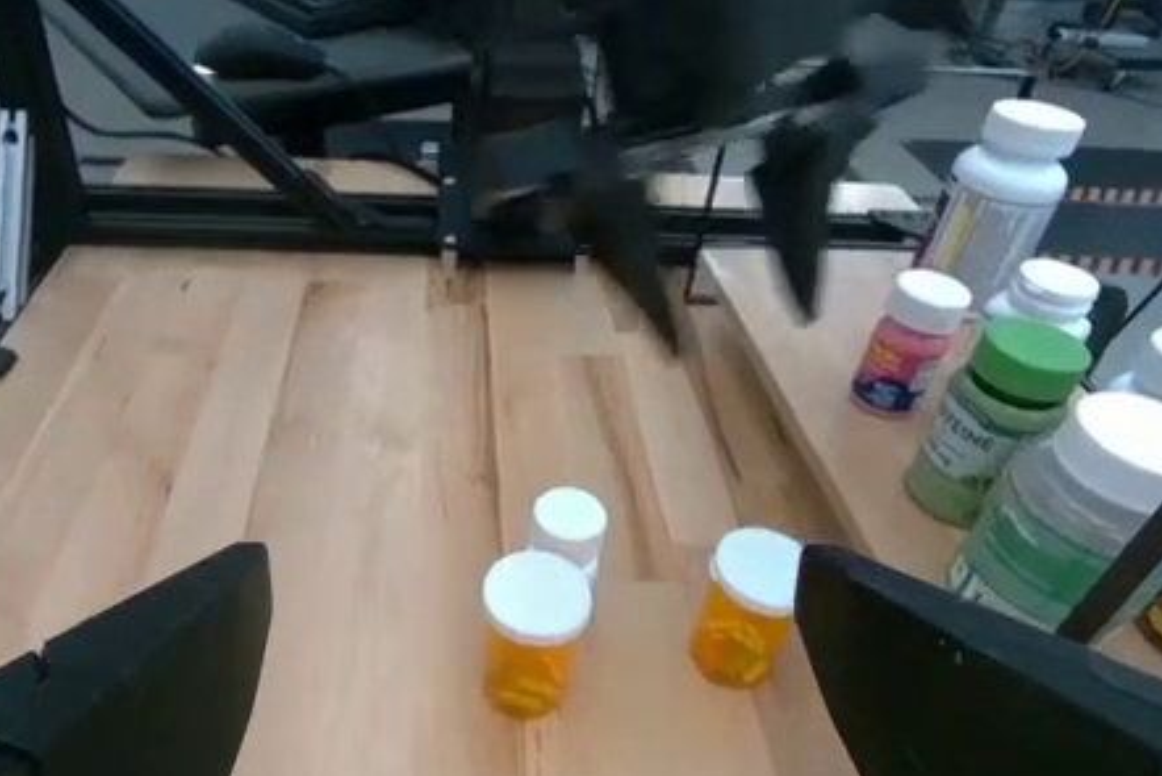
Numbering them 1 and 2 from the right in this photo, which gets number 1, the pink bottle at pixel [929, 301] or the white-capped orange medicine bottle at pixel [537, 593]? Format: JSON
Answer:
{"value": "the pink bottle"}
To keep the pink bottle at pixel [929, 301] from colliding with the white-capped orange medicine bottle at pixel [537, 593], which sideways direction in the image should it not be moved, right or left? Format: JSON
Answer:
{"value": "left"}
